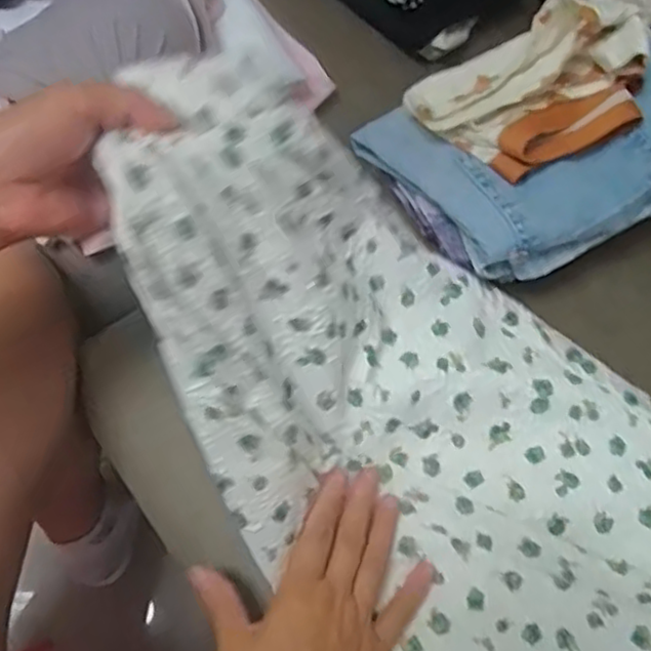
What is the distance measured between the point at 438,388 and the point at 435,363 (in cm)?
1.7

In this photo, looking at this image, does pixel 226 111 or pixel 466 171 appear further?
pixel 466 171

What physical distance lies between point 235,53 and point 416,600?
35.3cm

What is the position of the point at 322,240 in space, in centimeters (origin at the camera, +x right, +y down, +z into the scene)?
(-0.2, -5.5, 45.1)

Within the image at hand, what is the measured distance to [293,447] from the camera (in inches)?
16.84

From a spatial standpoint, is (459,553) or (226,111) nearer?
(226,111)

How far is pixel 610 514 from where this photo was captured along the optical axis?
0.482 m

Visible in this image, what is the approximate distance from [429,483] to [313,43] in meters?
0.429

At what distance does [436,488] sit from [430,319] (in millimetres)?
116

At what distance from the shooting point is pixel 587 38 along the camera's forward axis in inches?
18.84

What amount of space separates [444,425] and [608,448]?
11.5cm

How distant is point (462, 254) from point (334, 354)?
0.448 feet

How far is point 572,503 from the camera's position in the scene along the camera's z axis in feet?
1.585

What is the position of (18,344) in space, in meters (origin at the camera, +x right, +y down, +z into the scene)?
(-0.208, 0.013, 0.477)

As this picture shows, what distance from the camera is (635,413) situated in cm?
50.2

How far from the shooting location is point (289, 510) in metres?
0.432

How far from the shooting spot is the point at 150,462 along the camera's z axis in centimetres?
54.1

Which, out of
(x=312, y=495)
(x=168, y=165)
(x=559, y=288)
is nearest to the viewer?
(x=168, y=165)

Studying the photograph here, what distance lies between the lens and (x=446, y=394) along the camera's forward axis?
48.8cm

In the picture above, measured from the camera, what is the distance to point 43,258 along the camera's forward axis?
508 mm

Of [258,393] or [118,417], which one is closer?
[258,393]

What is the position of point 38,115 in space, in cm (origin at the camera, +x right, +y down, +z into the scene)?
(-13.6, -9.9, 32.5)

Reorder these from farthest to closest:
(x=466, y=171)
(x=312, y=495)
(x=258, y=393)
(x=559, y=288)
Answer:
(x=559, y=288)
(x=466, y=171)
(x=312, y=495)
(x=258, y=393)
